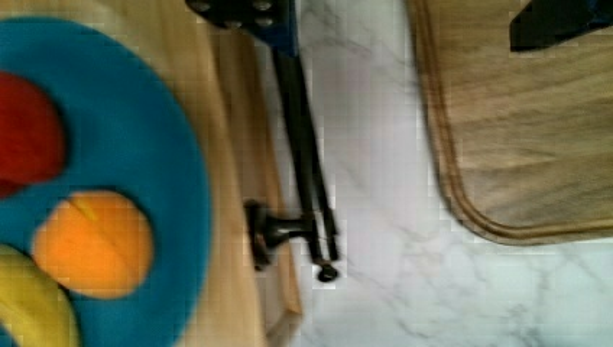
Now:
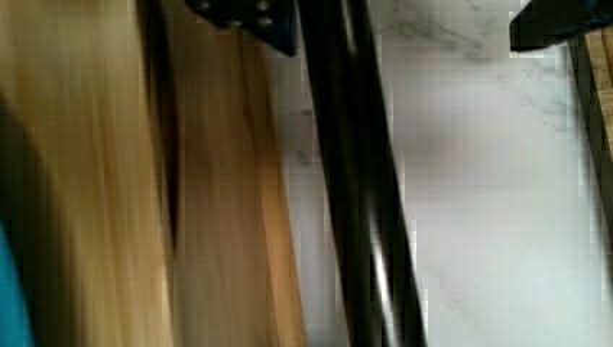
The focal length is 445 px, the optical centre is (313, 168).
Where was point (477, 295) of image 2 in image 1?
[366, 180]
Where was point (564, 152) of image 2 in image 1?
[409, 105]
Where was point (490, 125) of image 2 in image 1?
[374, 92]
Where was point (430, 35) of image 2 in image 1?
[343, 44]
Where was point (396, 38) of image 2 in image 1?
[326, 45]
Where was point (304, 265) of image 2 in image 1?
[278, 168]
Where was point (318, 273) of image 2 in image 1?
[285, 172]
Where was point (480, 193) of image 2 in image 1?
[368, 127]
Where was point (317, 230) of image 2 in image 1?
[284, 150]
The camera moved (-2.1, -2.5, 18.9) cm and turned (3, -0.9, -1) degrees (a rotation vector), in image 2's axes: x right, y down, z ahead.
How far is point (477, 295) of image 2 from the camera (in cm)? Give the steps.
Match in image 1: (366, 180)
Lens distortion: small
Without the rotation = (366, 180) rotated by (-3, 0.9, 1) degrees = (373, 204)
Disparity in x = 373 - 477 = -104 px
Pixels from centre = 373 - 313 = 60 px
Depth = (focal length · move right - pixels from centre · move ahead) / disparity = (445 · (-2.1) - 60 · 18.9) / (-104) = (-934.5 - 1134) / (-104) = -2068.5 / (-104) = 19.9 cm
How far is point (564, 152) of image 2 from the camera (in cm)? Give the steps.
Match in image 1: (409, 105)
Lens distortion: small
Without the rotation = (409, 105) rotated by (-3, 0.9, 1) degrees = (417, 130)
Disparity in x = 417 - 564 = -147 px
Pixels from centre = 417 - 313 = 104 px
Depth = (focal length · move right - pixels from centre · move ahead) / disparity = (445 · (-2.1) - 104 · 18.9) / (-147) = (-934.5 - 1965.6) / (-147) = -2900.1 / (-147) = 19.7 cm
